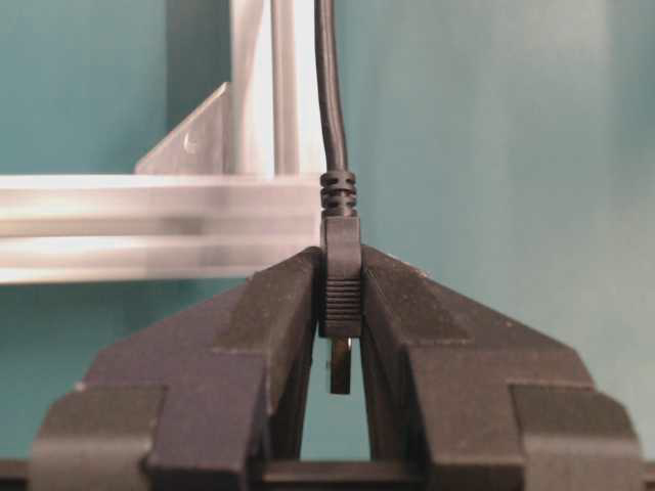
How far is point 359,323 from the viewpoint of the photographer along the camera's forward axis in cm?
14.3

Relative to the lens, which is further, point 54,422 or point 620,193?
point 620,193

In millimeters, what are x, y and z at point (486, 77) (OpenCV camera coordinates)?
(63, -60, 239)

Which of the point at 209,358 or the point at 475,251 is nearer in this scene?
the point at 209,358

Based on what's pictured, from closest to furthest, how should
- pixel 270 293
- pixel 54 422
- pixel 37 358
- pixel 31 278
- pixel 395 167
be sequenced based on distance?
1. pixel 54 422
2. pixel 270 293
3. pixel 31 278
4. pixel 37 358
5. pixel 395 167

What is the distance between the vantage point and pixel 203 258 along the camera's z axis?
19.9 cm

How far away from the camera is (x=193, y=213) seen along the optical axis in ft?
0.643

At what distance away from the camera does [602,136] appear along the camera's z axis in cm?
24.4

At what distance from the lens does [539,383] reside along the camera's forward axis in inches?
2.89

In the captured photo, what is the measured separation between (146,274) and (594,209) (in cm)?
16.3

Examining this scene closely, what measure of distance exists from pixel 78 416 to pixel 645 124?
24.2 centimetres

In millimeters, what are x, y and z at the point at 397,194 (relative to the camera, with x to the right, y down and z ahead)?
(29, -17, 232)

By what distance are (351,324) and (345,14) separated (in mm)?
134

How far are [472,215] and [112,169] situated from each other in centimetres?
12.7

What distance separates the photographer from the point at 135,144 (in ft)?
0.723

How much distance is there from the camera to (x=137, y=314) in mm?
217

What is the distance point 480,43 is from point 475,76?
1.3 cm

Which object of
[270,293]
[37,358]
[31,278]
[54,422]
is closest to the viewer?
[54,422]

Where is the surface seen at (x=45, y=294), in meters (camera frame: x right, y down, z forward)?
(-0.089, 0.017, 0.214)

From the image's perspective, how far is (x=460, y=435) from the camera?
6.6 centimetres

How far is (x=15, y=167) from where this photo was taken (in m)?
0.215
